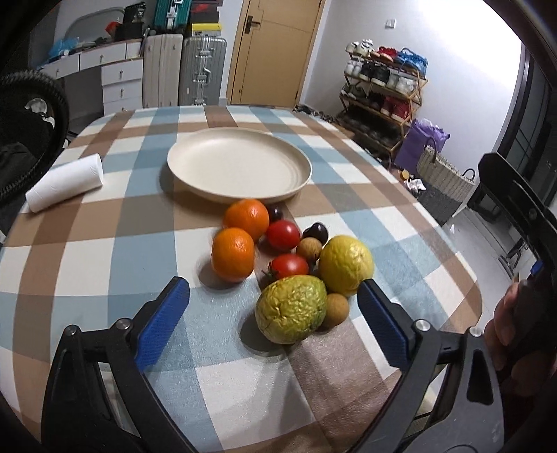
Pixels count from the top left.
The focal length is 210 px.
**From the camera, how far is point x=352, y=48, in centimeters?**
131.0

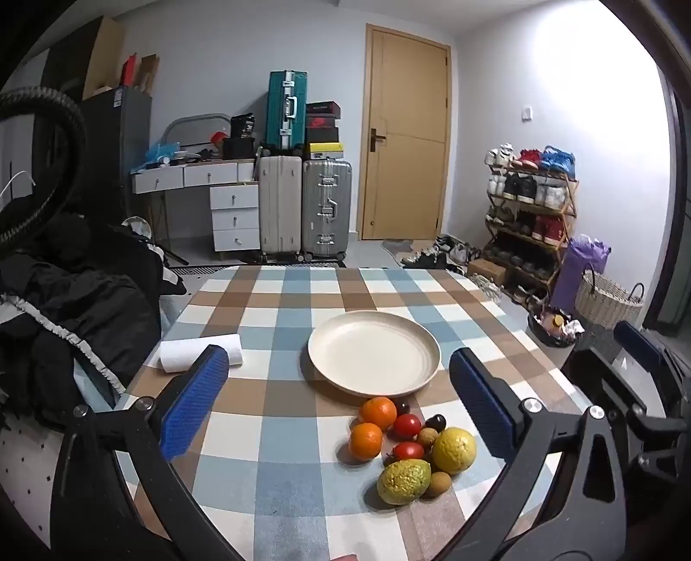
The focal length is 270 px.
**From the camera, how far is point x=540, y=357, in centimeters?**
37.0

